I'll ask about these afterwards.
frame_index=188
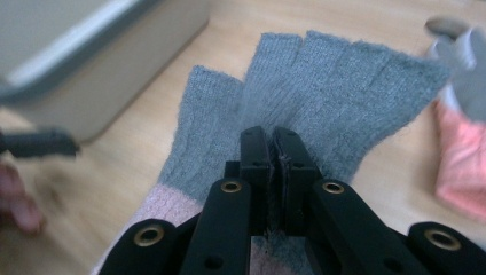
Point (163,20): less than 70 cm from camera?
yes
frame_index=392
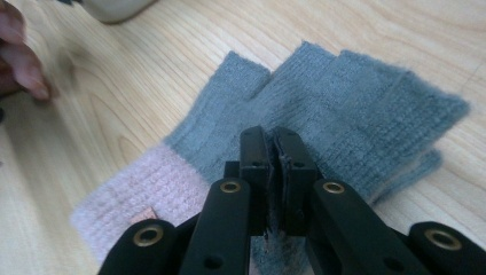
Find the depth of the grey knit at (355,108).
around 9.8 cm
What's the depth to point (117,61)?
around 19.7 cm
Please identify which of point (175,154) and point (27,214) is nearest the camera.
point (175,154)
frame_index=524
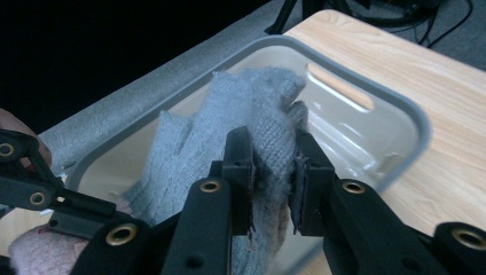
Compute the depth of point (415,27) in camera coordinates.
around 122.2 cm
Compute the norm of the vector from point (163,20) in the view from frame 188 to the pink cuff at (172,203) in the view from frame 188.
around 22.8 cm
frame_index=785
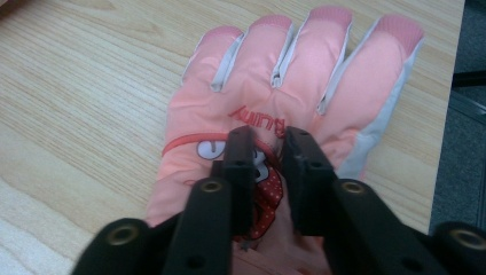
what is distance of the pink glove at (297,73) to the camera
around 11.3 cm
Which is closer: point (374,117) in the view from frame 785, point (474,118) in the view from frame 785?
point (374,117) in the view from frame 785
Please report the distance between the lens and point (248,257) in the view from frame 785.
around 8.7 cm
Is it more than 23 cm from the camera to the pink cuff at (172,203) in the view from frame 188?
no
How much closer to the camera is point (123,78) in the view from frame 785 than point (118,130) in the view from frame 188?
11.8 cm
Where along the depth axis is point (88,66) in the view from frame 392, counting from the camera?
around 20.0 cm
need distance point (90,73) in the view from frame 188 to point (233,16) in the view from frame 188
around 21.5 cm
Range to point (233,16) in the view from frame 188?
around 35.1 cm
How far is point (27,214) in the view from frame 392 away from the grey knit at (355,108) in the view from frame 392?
around 19.7 cm
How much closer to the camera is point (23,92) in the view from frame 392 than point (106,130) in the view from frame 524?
100.0 cm
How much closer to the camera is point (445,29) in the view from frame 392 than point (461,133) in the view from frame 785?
74.1 cm
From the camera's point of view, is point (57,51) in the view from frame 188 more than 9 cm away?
yes
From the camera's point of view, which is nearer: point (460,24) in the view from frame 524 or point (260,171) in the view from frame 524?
point (260,171) in the view from frame 524
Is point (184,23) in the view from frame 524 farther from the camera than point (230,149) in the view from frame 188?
yes
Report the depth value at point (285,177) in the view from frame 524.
around 8.8 cm
